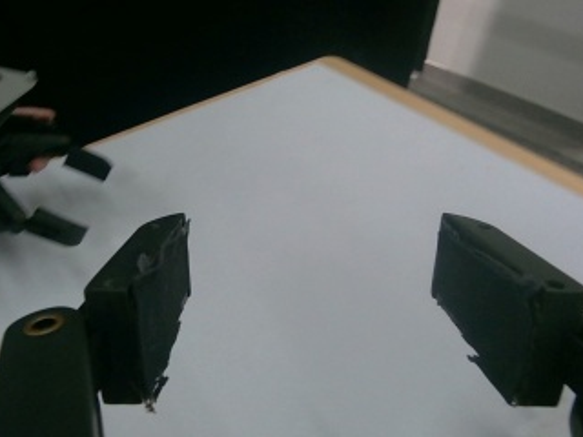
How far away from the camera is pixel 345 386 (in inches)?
10.70

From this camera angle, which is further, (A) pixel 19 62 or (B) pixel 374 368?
(A) pixel 19 62

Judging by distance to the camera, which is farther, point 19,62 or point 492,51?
point 492,51

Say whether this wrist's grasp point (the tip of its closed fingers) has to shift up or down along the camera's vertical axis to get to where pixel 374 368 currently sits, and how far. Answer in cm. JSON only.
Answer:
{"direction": "down", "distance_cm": 10.0}

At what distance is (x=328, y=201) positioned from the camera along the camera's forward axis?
1.302 feet

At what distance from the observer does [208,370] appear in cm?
27.8

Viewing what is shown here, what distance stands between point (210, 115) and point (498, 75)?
63.84 inches

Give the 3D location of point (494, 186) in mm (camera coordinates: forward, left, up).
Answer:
(412, -208, 33)

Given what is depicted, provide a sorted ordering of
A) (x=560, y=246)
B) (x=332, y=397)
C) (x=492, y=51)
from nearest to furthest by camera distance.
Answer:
(x=332, y=397) → (x=560, y=246) → (x=492, y=51)

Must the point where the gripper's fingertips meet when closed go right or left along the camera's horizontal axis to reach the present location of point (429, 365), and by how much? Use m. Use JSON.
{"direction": "right", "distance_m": 0.092}

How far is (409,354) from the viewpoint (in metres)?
0.29

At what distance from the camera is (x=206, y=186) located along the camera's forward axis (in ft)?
1.34

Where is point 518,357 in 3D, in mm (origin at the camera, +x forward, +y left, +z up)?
(70, -40, -24)

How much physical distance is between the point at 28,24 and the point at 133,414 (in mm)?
940

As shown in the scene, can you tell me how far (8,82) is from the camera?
27.5 centimetres

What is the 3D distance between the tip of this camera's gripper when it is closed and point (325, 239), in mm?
251

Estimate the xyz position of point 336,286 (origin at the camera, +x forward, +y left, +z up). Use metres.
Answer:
(0.327, -0.036, -0.056)

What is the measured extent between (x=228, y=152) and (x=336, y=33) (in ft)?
4.02

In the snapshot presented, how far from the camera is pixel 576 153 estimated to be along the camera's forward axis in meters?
1.52

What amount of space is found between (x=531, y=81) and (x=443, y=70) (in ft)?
1.28

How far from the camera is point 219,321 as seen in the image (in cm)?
30.4

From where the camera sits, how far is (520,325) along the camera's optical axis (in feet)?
0.23

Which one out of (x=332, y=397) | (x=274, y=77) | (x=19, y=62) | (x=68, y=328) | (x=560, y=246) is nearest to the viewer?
(x=68, y=328)

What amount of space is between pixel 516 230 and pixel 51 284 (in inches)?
16.30

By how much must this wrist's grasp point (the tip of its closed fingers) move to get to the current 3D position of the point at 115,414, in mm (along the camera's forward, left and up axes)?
(144, 121, -123)

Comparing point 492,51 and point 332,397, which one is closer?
point 332,397

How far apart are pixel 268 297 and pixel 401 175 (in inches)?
7.97
